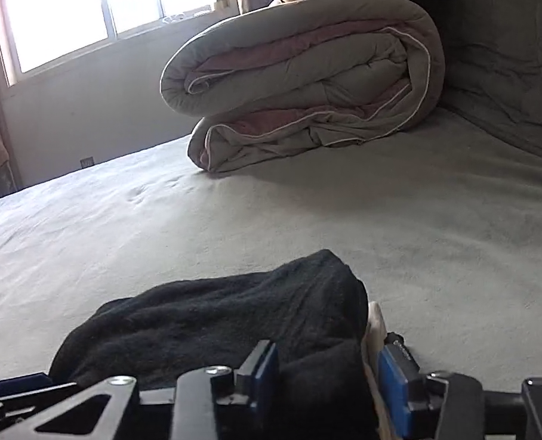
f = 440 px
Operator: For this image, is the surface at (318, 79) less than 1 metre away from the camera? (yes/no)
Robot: Yes.
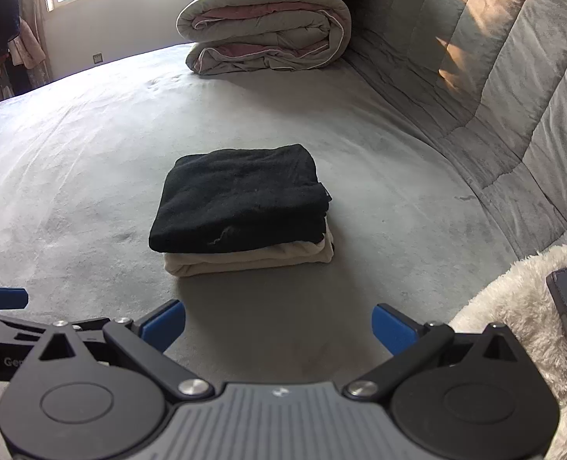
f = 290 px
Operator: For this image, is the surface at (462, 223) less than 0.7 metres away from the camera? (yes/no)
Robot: Yes.
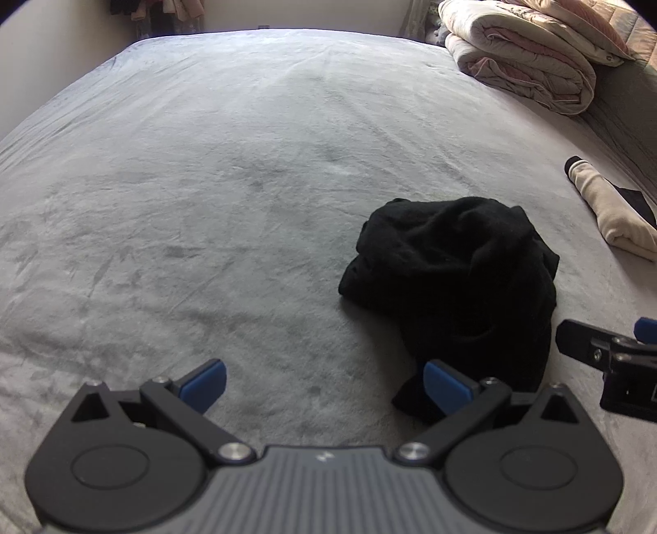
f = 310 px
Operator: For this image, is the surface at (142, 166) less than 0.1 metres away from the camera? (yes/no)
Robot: No.
